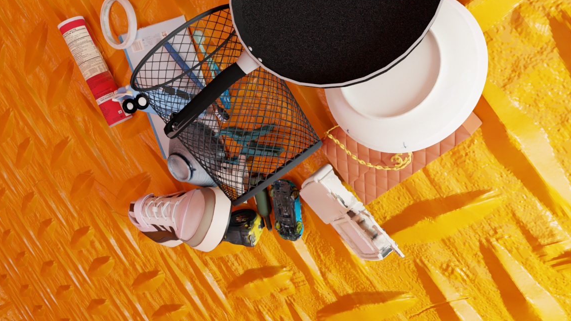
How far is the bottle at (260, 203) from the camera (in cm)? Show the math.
Edge pixels: (256, 177), (270, 230)
True size parallel to the image plane ≈ 9.4 cm
Apparent size = √((270 − 256)² + (230 − 177)²) = 55 px
Focal length ≈ 460 px
Depth = focal length × true size / apparent size = 460 × 9.4 / 55 = 78.6 cm
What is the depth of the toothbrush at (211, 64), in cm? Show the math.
Edge pixels: (196, 29), (230, 108)
True size parallel to the image plane ≈ 13.6 cm
Apparent size = √((230 − 196)² + (108 − 29)²) = 86 px
Depth = focal length × true size / apparent size = 460 × 13.6 / 86 = 72.7 cm
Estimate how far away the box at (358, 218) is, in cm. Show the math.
Edge pixels: (311, 175), (382, 260)
True size parallel to the image plane ≈ 14.3 cm
Apparent size = √((382 − 311)² + (260 − 175)²) = 111 px
Depth = focal length × true size / apparent size = 460 × 14.3 / 111 = 59.3 cm
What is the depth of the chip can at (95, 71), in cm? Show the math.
Edge pixels: (68, 18), (120, 122)
True size parallel to the image plane ≈ 22.9 cm
Apparent size = √((120 − 68)² + (122 − 18)²) = 116 px
Depth = focal length × true size / apparent size = 460 × 22.9 / 116 = 90.8 cm
